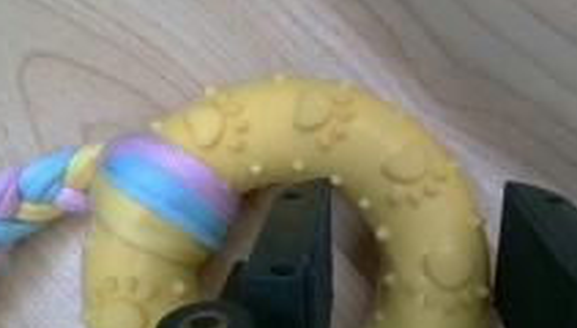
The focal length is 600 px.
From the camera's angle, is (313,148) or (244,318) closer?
(244,318)

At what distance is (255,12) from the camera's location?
132 mm

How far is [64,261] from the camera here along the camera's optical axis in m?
0.12

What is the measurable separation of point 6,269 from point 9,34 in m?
0.05

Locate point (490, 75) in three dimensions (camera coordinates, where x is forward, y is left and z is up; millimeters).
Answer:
(120, -42, 18)

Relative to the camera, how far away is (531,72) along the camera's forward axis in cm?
11.9

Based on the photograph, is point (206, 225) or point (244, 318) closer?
point (244, 318)

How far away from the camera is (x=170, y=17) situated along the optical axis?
0.13 metres

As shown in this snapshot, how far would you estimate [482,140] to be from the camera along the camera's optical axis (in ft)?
0.38

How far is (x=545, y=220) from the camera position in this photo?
0.08 metres

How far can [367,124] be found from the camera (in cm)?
10.0

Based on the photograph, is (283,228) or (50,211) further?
(50,211)

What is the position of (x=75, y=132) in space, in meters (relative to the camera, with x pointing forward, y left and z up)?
(0.130, 0.043, 0.006)

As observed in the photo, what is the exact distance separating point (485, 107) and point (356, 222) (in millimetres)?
36

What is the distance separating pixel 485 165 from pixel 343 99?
0.114ft

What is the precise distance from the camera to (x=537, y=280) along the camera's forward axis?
0.07m

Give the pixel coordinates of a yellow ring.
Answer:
(337, 293)

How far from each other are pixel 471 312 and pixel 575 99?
0.173ft
